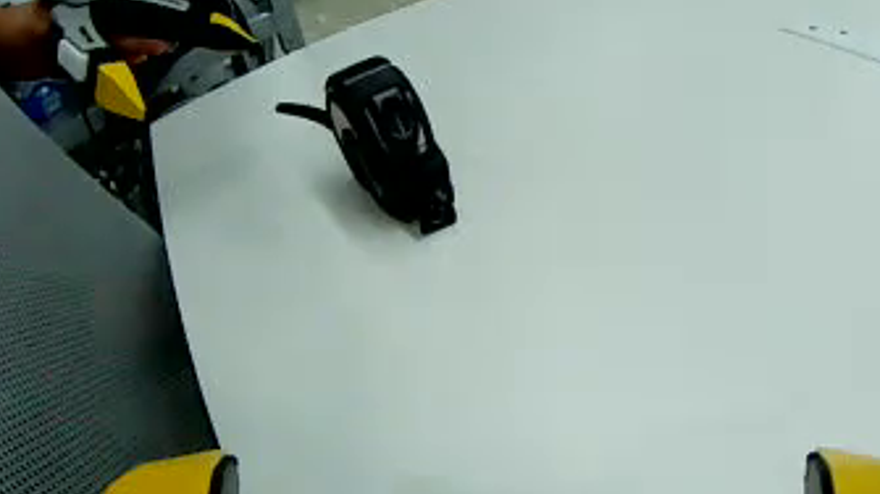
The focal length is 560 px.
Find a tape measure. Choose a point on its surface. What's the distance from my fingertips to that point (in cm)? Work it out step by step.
Where the fingertips would meet: pixel (541, 454), depth ≈ 12.5 cm
Tape measure: pixel (390, 135), depth ≈ 30.4 cm
Ahead = object depth - fingertip depth = 30.4 - 12.5 = 17.9 cm
Right of the fingertips ≈ -8.0 cm
Down from the fingertips ≈ -9.8 cm
Distance = √(ahead² + right² + down²) = √(17.9² + (-8.0)² + (-9.8)²) = 21.9 cm
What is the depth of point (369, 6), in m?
3.338
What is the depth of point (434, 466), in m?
0.202
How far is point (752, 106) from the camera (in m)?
0.393
